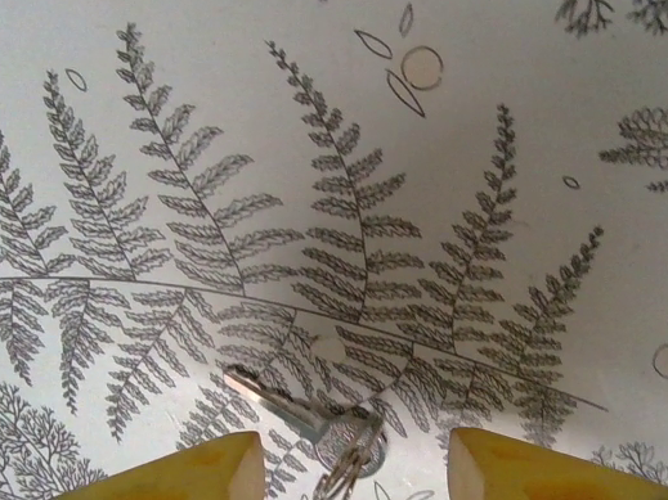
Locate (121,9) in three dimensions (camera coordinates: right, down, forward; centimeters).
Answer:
(-4.0, -4.6, 9.7)

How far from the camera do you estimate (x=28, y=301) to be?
0.117 m

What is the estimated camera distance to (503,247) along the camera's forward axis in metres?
0.094

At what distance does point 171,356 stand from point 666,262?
0.338ft

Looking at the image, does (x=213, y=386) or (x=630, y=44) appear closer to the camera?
(x=630, y=44)

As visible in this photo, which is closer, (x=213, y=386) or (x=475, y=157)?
(x=475, y=157)

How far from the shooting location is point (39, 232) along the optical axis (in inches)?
4.42

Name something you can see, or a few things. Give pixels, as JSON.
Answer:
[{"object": "small ring", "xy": [344, 463]}]

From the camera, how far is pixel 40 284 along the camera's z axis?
0.380 ft

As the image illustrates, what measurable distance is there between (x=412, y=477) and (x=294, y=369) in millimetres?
36

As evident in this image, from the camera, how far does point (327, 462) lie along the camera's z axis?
0.113 metres

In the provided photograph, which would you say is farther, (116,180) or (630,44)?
(116,180)

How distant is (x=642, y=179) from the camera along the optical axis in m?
0.087

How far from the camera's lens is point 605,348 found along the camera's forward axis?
0.095 meters

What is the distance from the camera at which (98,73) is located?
0.101 m

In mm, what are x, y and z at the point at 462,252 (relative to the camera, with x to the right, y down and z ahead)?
(25, 1, 96)

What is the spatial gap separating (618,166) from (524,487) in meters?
0.057
